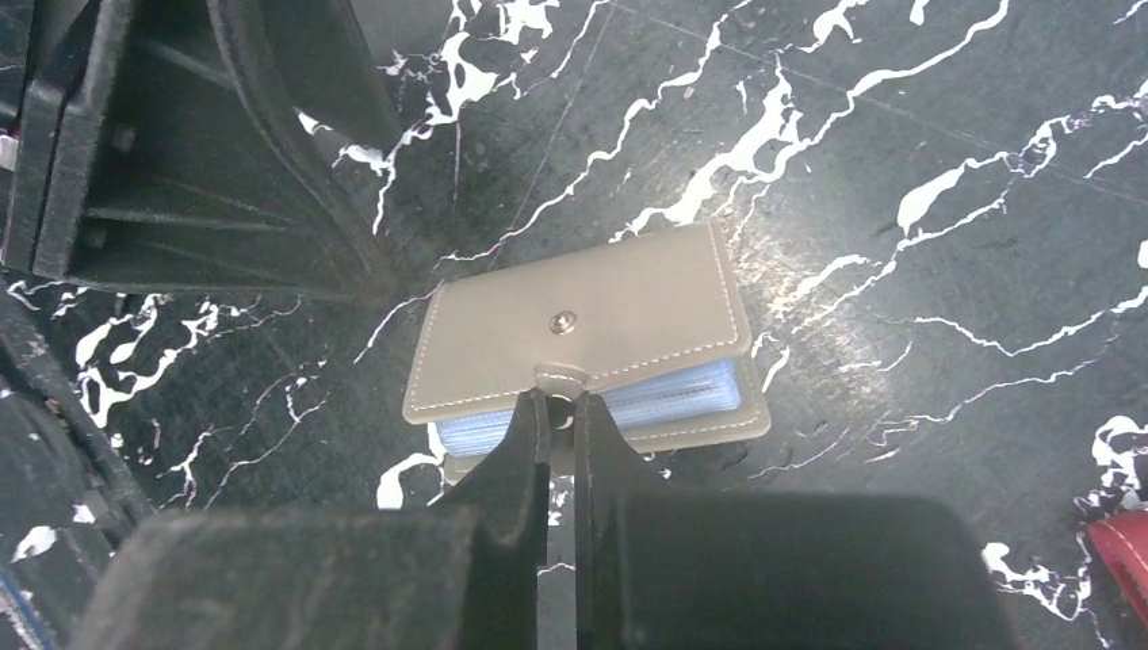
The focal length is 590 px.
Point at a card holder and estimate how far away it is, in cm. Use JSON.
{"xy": [582, 333], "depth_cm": 17.4}
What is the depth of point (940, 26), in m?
0.196
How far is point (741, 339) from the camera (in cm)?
15.5
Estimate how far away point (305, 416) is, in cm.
25.4
